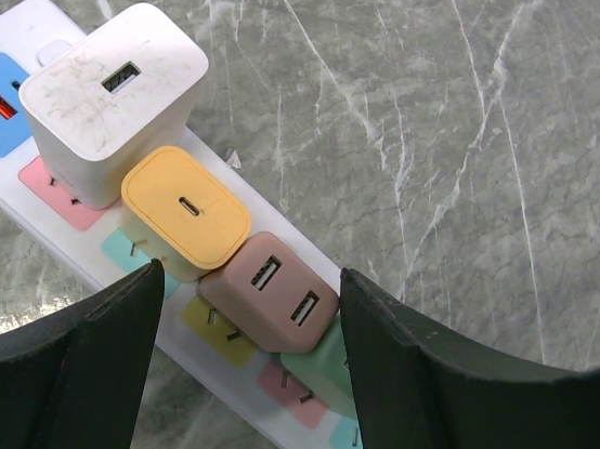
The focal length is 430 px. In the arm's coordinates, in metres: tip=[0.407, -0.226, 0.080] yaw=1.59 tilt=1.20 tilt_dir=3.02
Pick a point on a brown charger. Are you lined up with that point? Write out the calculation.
Brown charger: at (269, 304)
Spot straight below the gripper: (250, 275)
Gap right in the image ≈ 0.004 m
Gap up in the image ≈ -0.010 m
Image right, in the arm's axes = (cos(yaw), sin(yaw)) = (cos(1.59), sin(1.59)) = (-0.019, 1.000)
Image up, in the arm's axes = (-sin(yaw), cos(yaw)) = (-1.000, -0.019)
Move = gap right × image right + gap up × image up = 0.004 × (-0.019, 1.000) + (-0.010) × (-1.000, -0.019) = (0.010, 0.004) m
New position = tip + move = (0.407, -0.226) + (0.010, 0.004) = (0.417, -0.222) m
Length of the move = √(0.010² + 0.004²) = 0.011 m
Lined up (within 0.02 m)? 0.011 < 0.02, so yes
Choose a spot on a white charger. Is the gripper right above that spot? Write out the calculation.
White charger: at (112, 97)
Spot straight below the gripper: (250, 275)
Gap right in the image ≈ -0.052 m
Gap up in the image ≈ 0.046 m
Image right, in the arm's axes = (cos(yaw), sin(yaw)) = (cos(1.59), sin(1.59)) = (-0.019, 1.000)
Image up, in the arm's axes = (-sin(yaw), cos(yaw)) = (-1.000, -0.019)
Move = gap right × image right + gap up × image up = -0.052 × (-0.019, 1.000) + 0.046 × (-1.000, -0.019) = (-0.045, -0.053) m
New position = tip + move = (0.407, -0.226) + (-0.045, -0.053) = (0.362, -0.279) m
Length of the move = √((-0.045)² + (-0.053)²) = 0.070 m
Lined up (within 0.02 m)? 0.070 ≥ 0.02, so no
